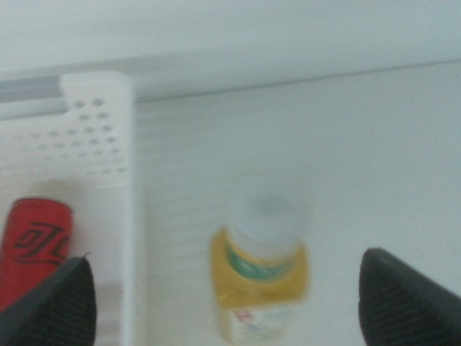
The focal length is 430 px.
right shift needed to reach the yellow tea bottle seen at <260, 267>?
Yes
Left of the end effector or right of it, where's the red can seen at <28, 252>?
left
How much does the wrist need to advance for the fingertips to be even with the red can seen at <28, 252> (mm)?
207
